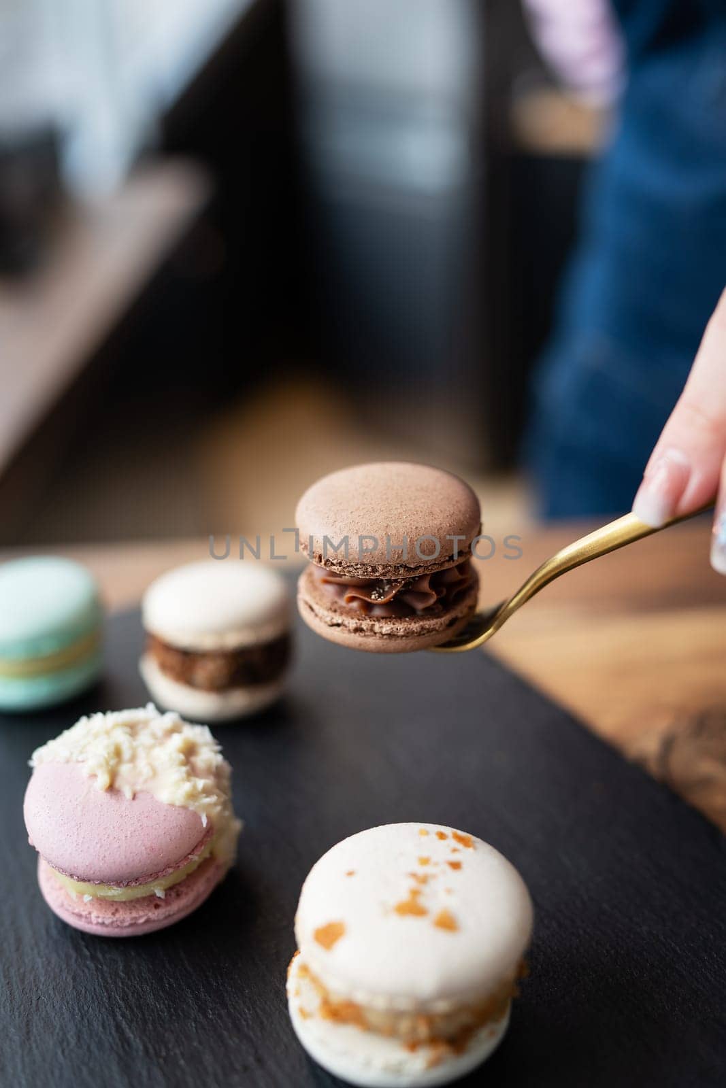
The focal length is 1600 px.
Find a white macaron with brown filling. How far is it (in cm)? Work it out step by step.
Position in the image: (217, 639)
Opposite edges: (194, 721), (237, 560)
Apparent span = √((237 - 194)² + (721 - 560)²) = 167 px
Actual span ≈ 4.6 cm
Distance from the camera = focal length · actual span / apparent span = 1600 · 4.6 / 167 = 44.1 cm
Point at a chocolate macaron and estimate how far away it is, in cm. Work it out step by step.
Position in the image: (388, 555)
Opposite edges: (372, 651), (405, 462)
Apparent span = √((405 - 372)² + (651 - 462)²) = 192 px
Actual span ≈ 4.4 cm
Distance from the camera = focal length · actual span / apparent span = 1600 · 4.4 / 192 = 36.7 cm
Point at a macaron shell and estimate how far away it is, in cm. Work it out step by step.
Position in the image: (408, 915)
Opposite edges: (295, 919), (530, 917)
Apparent span = √((530 - 295)² + (919 - 917)²) = 235 px
Actual span ≈ 4.7 cm
Distance from the camera = focal length · actual span / apparent span = 1600 · 4.7 / 235 = 32.0 cm
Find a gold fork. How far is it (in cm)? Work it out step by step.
Position in the image: (554, 570)
Opposite edges: (435, 651), (711, 500)
Apparent span = √((711 - 435)² + (651 - 500)²) = 315 px
Actual span ≈ 7.0 cm
Distance from the camera = focal length · actual span / apparent span = 1600 · 7.0 / 315 = 35.6 cm
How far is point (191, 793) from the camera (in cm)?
36.4
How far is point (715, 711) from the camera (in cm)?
44.0
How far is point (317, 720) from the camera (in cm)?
44.4
